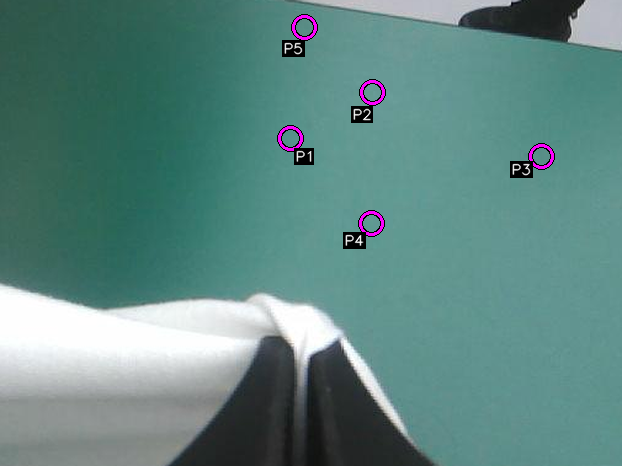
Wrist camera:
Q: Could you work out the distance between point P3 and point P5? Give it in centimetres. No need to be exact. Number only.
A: 25
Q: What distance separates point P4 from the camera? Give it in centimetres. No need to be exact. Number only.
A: 50
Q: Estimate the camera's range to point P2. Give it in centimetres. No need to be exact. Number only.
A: 56
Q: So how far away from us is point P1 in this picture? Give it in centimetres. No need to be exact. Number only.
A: 53
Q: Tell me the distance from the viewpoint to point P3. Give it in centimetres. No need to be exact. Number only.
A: 53
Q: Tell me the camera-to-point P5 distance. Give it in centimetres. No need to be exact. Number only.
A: 59
